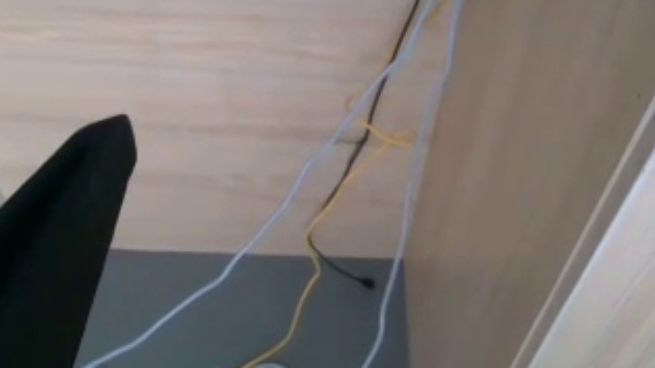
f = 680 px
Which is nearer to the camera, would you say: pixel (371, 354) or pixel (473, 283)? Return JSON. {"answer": "pixel (473, 283)"}
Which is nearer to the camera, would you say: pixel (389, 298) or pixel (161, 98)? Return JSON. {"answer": "pixel (161, 98)"}
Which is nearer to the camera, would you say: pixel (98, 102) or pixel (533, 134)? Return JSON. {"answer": "pixel (533, 134)"}
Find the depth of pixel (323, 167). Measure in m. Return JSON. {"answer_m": 1.147}
